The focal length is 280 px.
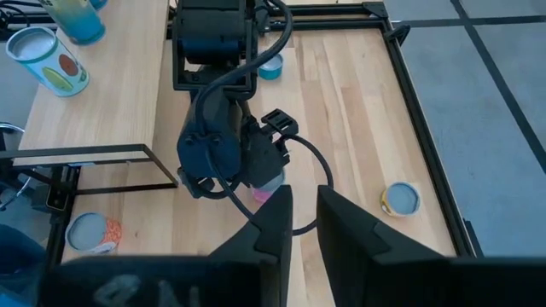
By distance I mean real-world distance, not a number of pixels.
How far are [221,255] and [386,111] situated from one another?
654mm

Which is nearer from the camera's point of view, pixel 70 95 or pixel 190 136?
pixel 190 136

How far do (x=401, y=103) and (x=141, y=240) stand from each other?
0.626 metres

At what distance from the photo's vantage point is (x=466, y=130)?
161.3cm

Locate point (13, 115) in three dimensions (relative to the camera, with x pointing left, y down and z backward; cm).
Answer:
(138.4, -19.7, -146.2)

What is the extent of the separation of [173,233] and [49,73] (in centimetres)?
32.0

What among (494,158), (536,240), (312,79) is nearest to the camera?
(312,79)

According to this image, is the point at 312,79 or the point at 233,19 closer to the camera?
the point at 233,19

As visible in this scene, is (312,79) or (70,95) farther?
(312,79)

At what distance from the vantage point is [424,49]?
186.0 centimetres

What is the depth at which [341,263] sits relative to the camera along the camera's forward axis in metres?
0.074

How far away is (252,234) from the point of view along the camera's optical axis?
66 millimetres

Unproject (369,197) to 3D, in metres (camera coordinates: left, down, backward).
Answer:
(-0.196, 0.090, -0.552)

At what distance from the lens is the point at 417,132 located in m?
0.614

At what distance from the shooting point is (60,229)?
49.7cm

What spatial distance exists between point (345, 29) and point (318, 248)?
1.864ft

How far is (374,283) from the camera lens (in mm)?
56

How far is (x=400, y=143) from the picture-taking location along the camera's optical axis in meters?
0.604

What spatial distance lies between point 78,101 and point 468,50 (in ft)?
7.485

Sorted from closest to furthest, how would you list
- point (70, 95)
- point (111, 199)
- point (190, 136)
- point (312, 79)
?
1. point (190, 136)
2. point (70, 95)
3. point (111, 199)
4. point (312, 79)

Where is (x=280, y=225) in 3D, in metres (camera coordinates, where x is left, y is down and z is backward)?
(-0.002, 0.019, -0.072)

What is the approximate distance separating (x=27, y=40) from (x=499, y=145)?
2.057 m

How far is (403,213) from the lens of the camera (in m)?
0.508
